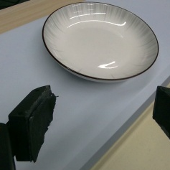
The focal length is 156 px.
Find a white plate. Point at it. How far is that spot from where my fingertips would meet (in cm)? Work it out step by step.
Where the fingertips would meet: pixel (103, 96), depth: about 11.4 cm
White plate: pixel (100, 39), depth: about 28.4 cm
Forward = object depth - fingertip depth = 28.4 - 11.4 = 17.0 cm
Right of the fingertips: about 1.1 cm
Down from the fingertips: about -9.2 cm
Distance = sqrt(forward^2 + right^2 + down^2) = sqrt(17.0^2 + 1.1^2 + (-9.2)^2) = 19.4 cm
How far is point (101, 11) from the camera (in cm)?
29.8
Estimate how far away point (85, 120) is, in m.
0.200
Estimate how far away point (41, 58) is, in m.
0.247
